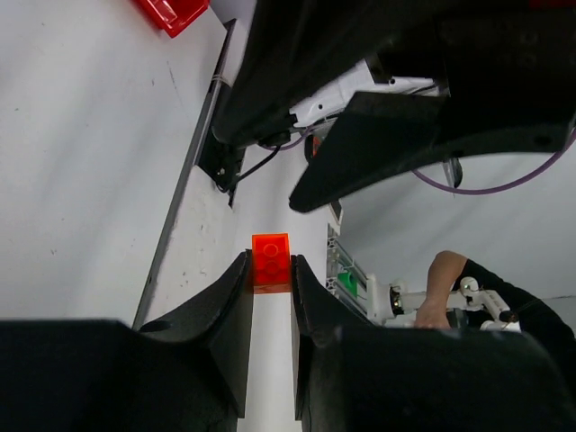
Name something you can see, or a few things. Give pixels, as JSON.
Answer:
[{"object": "orange brick", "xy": [271, 262]}]

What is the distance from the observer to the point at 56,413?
0.029m

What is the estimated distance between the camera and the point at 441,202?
131.6 centimetres

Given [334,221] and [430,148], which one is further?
[334,221]

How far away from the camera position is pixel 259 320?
0.081 meters

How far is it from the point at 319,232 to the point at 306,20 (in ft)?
2.678

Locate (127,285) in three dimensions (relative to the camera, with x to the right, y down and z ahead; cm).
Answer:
(-17.8, 7.5, 39.2)

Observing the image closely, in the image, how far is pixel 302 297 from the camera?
3.76 inches

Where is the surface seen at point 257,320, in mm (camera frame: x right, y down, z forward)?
(-7, 24, 81)

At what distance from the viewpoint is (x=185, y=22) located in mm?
496

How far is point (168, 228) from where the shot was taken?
46.3 centimetres

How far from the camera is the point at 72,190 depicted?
35.5cm

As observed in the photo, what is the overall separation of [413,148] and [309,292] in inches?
3.57

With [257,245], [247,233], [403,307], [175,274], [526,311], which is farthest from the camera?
[403,307]

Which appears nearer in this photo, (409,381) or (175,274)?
(409,381)

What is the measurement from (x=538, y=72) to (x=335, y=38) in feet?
0.270

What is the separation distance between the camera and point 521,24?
0.392ft

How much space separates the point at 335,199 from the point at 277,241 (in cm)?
3.7
